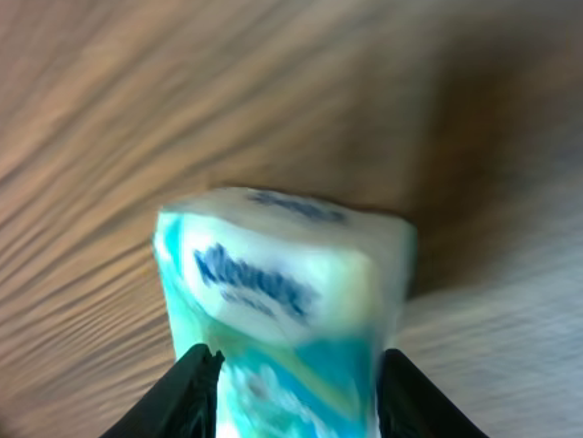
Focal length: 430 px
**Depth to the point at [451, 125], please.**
8.9 centimeters.

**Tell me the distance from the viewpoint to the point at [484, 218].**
9.4 centimeters.

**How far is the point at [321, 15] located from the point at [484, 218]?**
5.7 centimeters.

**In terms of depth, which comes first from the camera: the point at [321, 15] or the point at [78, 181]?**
The point at [321, 15].

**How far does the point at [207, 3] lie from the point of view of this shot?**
9.8 centimeters.

